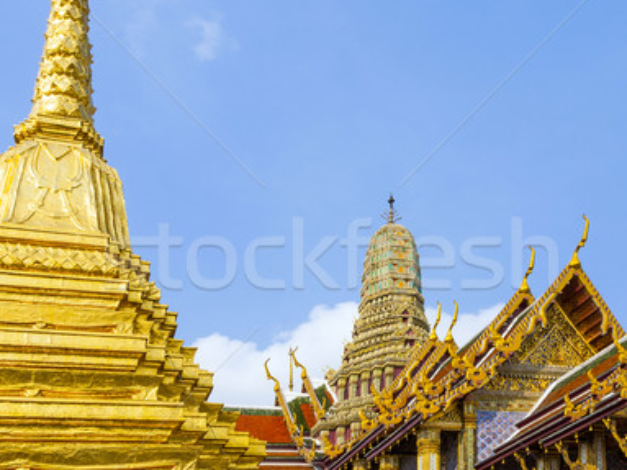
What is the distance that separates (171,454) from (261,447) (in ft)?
11.1

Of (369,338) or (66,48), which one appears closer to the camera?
(66,48)

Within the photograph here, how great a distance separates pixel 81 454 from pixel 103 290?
2543mm

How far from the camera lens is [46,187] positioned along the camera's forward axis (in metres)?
12.9

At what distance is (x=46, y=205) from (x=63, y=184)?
1.70ft

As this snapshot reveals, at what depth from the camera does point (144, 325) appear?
11919 mm

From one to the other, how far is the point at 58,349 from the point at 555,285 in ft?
28.1

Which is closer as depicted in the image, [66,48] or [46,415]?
[46,415]

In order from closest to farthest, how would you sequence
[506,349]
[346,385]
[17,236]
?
[17,236] < [506,349] < [346,385]

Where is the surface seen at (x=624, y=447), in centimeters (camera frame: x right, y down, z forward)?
(430, 294, 1226)

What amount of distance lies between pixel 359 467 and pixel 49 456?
10.0m

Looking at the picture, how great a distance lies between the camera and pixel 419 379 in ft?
47.8

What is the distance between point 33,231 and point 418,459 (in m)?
7.26

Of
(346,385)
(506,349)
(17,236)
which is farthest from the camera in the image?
(346,385)

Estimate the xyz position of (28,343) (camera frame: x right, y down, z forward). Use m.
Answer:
(-3.13, 1.19, 9.90)

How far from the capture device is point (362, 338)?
1039 inches

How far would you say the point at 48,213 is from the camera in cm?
1248

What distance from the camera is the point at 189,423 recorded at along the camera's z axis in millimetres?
9804

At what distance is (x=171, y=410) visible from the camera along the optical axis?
31.9 feet

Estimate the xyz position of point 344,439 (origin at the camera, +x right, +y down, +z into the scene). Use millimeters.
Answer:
(810, 5326, 23232)

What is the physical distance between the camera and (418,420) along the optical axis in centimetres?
1465

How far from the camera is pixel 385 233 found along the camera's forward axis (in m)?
28.2

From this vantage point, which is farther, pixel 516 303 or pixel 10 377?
pixel 516 303
